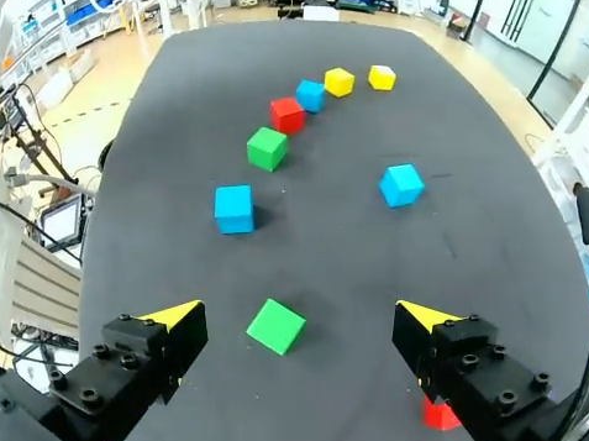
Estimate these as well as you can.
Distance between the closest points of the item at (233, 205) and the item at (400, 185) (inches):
5.0
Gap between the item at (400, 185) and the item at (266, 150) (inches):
4.0
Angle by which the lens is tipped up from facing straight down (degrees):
29
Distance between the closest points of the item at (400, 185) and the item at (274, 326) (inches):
5.6
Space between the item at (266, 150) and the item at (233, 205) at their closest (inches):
1.8
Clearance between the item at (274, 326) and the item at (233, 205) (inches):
2.7
